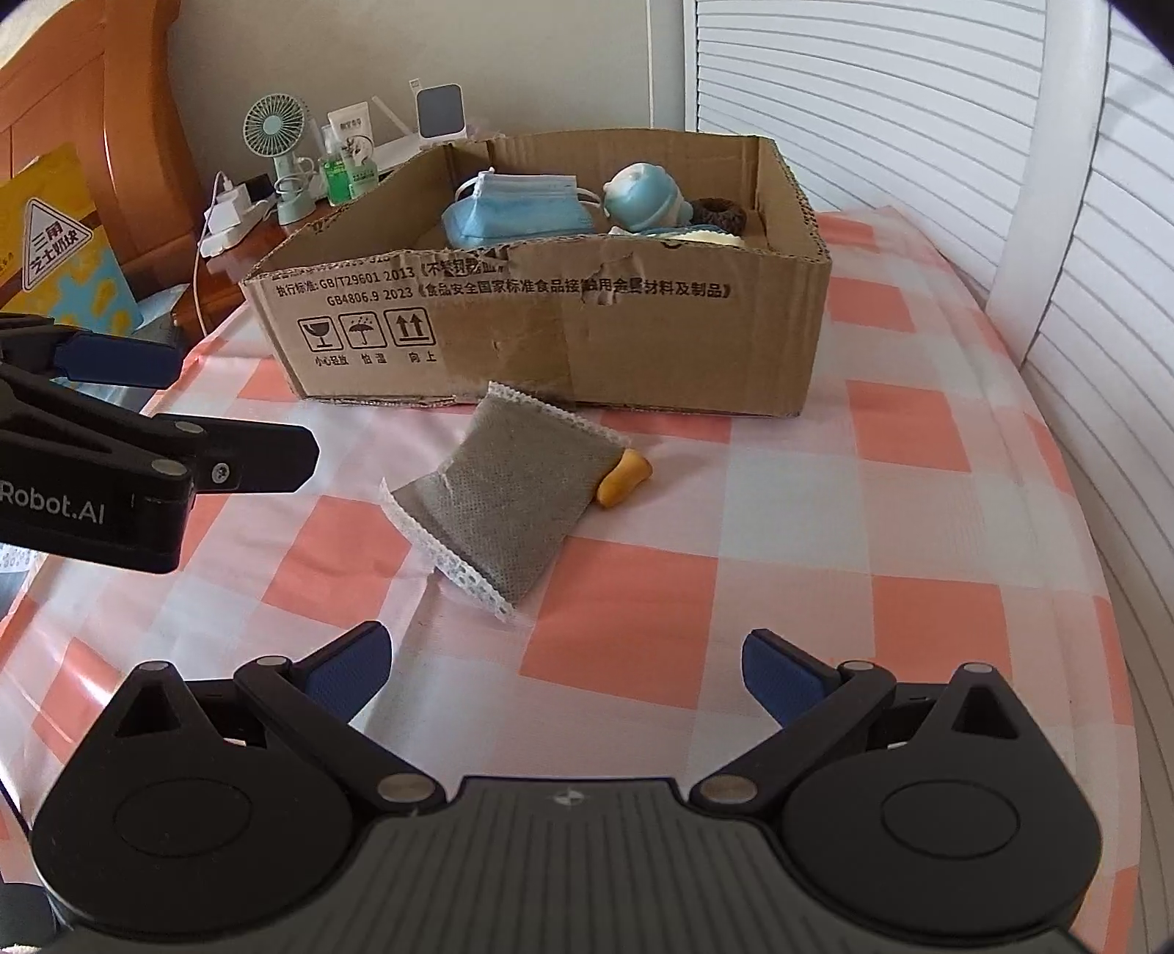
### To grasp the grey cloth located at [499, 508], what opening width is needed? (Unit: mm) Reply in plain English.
Measured across, the grey cloth located at [499, 508] comes to 49 millimeters.

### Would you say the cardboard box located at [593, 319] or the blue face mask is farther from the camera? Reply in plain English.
Measured from the camera, the farther of the cardboard box located at [593, 319] and the blue face mask is the blue face mask.

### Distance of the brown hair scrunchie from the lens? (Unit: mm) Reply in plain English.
Measured from the camera, the brown hair scrunchie is 301 millimeters away.

